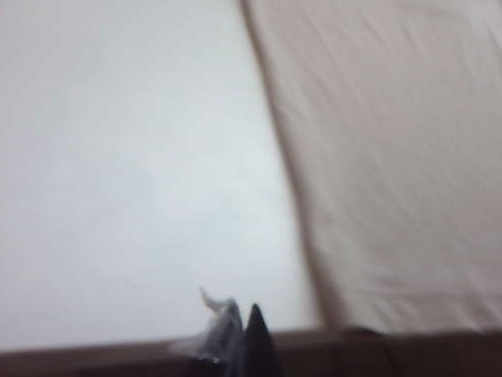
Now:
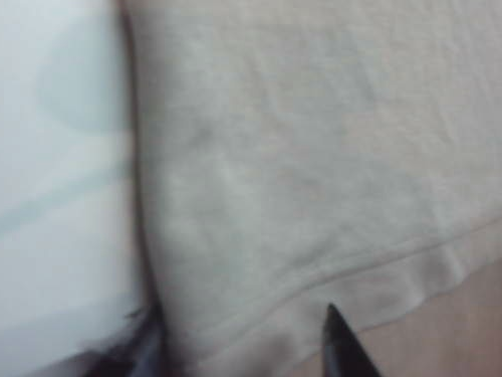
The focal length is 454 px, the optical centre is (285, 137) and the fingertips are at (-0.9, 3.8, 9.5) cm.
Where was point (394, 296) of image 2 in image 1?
[451, 316]
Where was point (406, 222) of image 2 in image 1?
[451, 281]
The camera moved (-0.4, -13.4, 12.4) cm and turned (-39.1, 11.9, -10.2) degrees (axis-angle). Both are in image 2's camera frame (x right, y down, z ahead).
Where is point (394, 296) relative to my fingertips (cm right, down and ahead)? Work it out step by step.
In image 1: (451, 316)
Lens distortion: small
Without the rotation = (451, 316) rotated by (39.1, -11.9, 10.2) degrees = (340, 9)
Shift in y = 9 - 296 = -287 px
Pixels from centre = 9 - 137 = -128 px
Depth = (focal length × move down - pixels from centre × move ahead) / shift = (454 × (-13.4) - (-128) × 12.4) / (-287) = (-6083.6 - (-1587.2)) / (-287) = -4496.4 / (-287) = 15.7 cm
Right of the camera = (x - centre x) × depth / focal length = (394 - 285) × 15.7 / 454 = 3.8 cm
Down from the camera = (y - centre y) × depth / focal length = (296 - 137) × 15.7 / 454 = 5.5 cm
Offset = (right, down, depth) - fingertips = (3.8, 5.5, 15.7) - (-0.9, 3.8, 9.5) = (4.7, 1.7, 6.2) cm
Between the fingers? no
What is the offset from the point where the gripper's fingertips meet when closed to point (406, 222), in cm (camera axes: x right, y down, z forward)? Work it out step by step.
In image 1: (451, 281)
Lens distortion: small
Without the rotation = (451, 281) rotated by (39.1, -11.9, 10.2) degrees = (350, -22)
Shift in y = -22 - 222 = -244 px
Pixels from centre = -22 - 137 = -159 px
Depth = (focal length × move down - pixels from centre × move ahead) / shift = (454 × (-13.4) - (-159) × 12.4) / (-244) = (-6083.6 - (-1971.6)) / (-244) = -4112 / (-244) = 16.9 cm
Right of the camera = (x - centre x) × depth / focal length = (406 - 285) × 16.9 / 454 = 4.5 cm
Down from the camera = (y - centre y) × depth / focal length = (222 - 137) × 16.9 / 454 = 3.2 cm
Offset = (right, down, depth) - fingertips = (4.5, 3.2, 16.9) - (-0.9, 3.8, 9.5) = (5.4, -0.6, 7.4) cm
Between the fingers? no
